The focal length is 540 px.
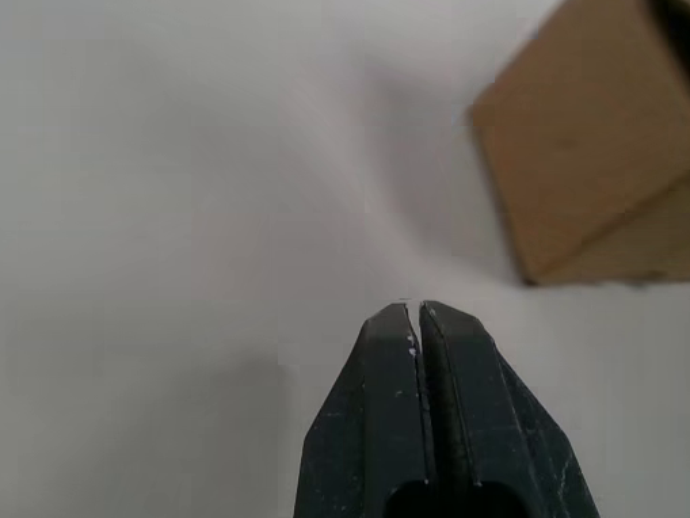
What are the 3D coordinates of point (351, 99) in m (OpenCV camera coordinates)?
(0.002, -0.045, 0.153)

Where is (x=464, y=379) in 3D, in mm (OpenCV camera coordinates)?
(15, 15, 67)

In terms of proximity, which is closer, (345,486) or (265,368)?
(345,486)

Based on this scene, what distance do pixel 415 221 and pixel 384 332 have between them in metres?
0.072

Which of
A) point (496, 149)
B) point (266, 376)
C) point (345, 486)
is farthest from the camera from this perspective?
point (496, 149)

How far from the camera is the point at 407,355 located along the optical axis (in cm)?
7.3

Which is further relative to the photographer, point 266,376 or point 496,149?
point 496,149

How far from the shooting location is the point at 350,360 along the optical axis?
0.078m

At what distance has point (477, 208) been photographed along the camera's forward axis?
6.19 inches

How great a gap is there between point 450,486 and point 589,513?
0.049 feet

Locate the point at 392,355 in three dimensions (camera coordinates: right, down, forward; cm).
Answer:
(0.7, 1.3, 7.3)

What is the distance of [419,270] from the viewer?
0.140 metres

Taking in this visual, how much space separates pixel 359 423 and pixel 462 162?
114mm

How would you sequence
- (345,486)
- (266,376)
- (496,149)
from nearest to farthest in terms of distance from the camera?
(345,486)
(266,376)
(496,149)

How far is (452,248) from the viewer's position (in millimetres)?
147

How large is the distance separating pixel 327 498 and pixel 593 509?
29 mm

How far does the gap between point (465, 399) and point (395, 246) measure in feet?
0.256

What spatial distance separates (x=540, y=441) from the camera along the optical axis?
0.061 m

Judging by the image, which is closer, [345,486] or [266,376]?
[345,486]

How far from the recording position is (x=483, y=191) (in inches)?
6.32

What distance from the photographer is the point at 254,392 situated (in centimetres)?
10.2

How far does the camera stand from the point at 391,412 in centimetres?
6.4
